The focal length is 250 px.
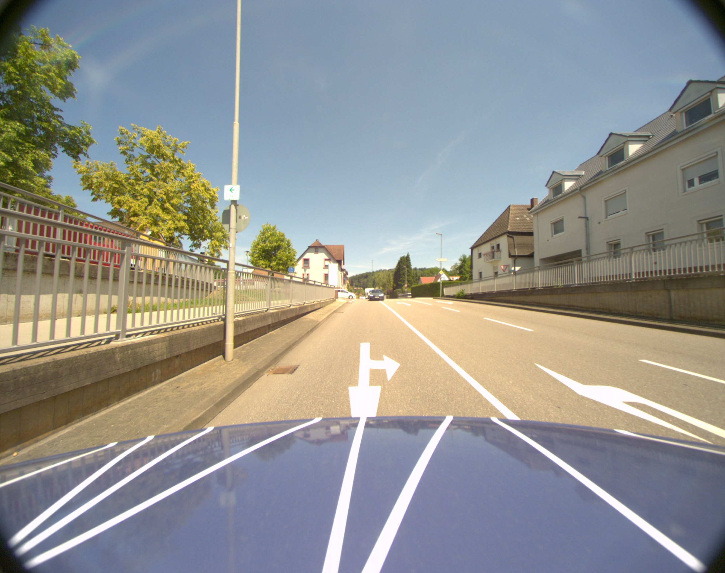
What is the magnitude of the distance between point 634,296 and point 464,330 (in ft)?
20.8

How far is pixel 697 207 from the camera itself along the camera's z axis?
12.2m

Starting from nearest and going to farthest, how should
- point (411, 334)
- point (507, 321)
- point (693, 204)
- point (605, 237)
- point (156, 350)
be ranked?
point (156, 350), point (411, 334), point (507, 321), point (693, 204), point (605, 237)

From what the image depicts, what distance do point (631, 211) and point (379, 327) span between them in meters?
17.2

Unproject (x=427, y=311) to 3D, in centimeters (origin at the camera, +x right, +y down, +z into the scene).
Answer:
(393, 135, 1575)

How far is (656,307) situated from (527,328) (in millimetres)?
4015

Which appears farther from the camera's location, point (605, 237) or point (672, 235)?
point (605, 237)

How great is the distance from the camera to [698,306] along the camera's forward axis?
741cm

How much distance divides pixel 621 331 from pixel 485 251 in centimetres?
2584

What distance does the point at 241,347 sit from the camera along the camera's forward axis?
6065 millimetres

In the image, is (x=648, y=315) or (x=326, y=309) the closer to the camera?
(x=648, y=315)

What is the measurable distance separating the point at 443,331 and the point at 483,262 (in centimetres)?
2732

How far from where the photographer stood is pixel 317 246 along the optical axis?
47.1 meters

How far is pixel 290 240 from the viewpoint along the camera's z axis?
3022cm

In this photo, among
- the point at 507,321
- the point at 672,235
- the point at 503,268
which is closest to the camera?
the point at 507,321

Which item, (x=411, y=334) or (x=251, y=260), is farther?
(x=251, y=260)

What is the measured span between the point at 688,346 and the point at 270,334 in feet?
35.9

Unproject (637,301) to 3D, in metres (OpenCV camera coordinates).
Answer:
(9.73, 0.42, 9.04)

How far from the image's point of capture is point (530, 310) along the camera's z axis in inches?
524

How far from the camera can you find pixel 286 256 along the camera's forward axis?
91.8 feet

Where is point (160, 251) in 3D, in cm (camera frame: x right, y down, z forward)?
(-755, -139, 944)

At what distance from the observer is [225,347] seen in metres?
4.74

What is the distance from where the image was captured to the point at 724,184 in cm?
1132
